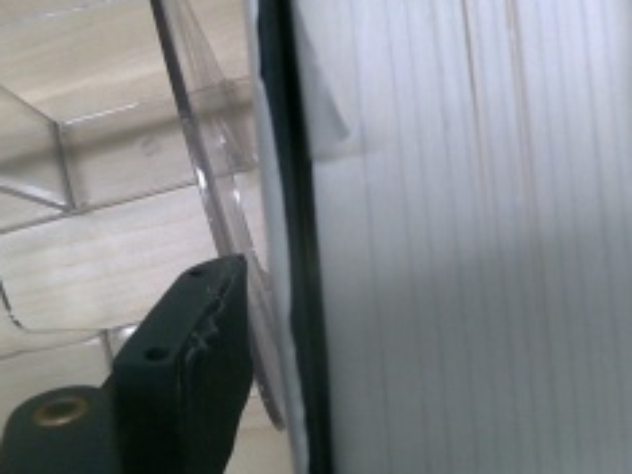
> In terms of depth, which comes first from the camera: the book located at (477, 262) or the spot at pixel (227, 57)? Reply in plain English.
Depth-wise, of the book located at (477, 262) and the spot at pixel (227, 57), the nearer is the book located at (477, 262).
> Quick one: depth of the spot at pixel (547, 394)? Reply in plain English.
The distance from the camera to the spot at pixel (547, 394) is 2.6in.
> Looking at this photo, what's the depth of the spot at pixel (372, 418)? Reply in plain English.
Relative to the camera, the spot at pixel (372, 418) sits at a depth of 2.6in.
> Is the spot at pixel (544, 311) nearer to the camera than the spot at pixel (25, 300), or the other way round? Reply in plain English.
Looking at the spot at pixel (25, 300) and the spot at pixel (544, 311), what sits nearer the lens is the spot at pixel (544, 311).
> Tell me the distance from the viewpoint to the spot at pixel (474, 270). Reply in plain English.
The depth of the spot at pixel (474, 270) is 2.6in.
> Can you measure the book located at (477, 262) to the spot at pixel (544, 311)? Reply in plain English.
The segment joining the book located at (477, 262) and the spot at pixel (544, 311) has a length of 0.4in.
